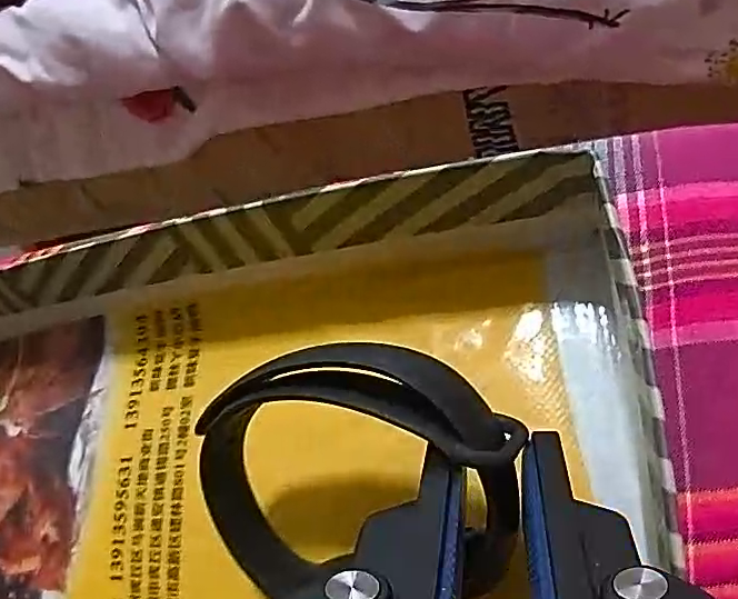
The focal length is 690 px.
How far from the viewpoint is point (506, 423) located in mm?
118

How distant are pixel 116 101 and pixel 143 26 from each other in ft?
0.274

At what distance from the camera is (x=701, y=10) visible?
30.5cm

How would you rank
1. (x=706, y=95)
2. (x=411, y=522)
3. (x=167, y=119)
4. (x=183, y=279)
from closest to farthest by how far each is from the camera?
1. (x=411, y=522)
2. (x=183, y=279)
3. (x=706, y=95)
4. (x=167, y=119)

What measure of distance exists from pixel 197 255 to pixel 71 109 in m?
0.417

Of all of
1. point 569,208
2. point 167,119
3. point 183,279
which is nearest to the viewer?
point 569,208

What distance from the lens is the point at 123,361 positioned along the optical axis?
0.197m

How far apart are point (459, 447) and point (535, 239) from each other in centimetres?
6.3

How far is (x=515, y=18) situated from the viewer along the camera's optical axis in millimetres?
342

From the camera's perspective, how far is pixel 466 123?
1.402 feet

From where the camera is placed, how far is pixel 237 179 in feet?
1.727

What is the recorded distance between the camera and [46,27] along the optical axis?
462mm

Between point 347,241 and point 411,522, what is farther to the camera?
point 347,241

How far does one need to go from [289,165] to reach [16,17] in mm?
272

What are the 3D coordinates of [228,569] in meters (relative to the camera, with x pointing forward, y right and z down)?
(0.155, -0.036, 0.065)

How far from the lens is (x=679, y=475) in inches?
5.11

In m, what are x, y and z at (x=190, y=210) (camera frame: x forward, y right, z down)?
(0.569, -0.154, -0.074)

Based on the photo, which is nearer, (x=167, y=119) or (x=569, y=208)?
(x=569, y=208)

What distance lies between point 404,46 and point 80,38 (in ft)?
0.826

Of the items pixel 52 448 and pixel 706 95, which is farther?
pixel 706 95

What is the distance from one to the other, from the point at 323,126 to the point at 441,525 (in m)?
0.398

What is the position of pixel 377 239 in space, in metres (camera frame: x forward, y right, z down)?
(0.164, 0.002, -0.014)

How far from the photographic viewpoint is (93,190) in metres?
0.583
